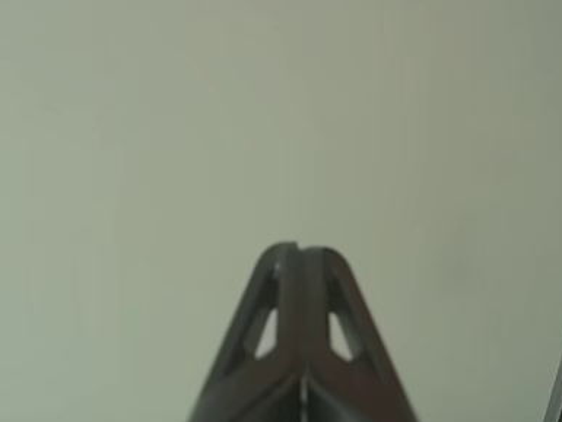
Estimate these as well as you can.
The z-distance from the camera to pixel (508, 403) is 88.1 cm.
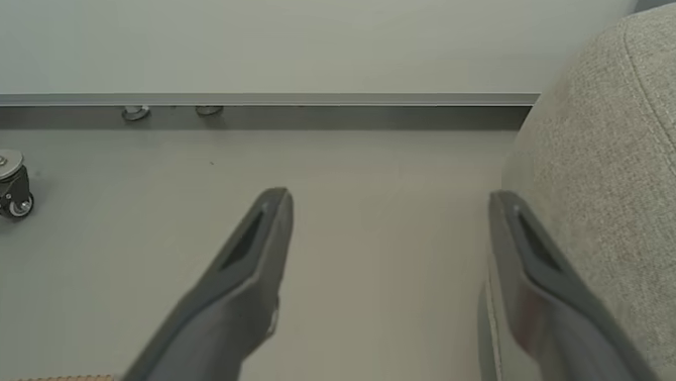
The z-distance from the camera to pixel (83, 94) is 66.9 cm.
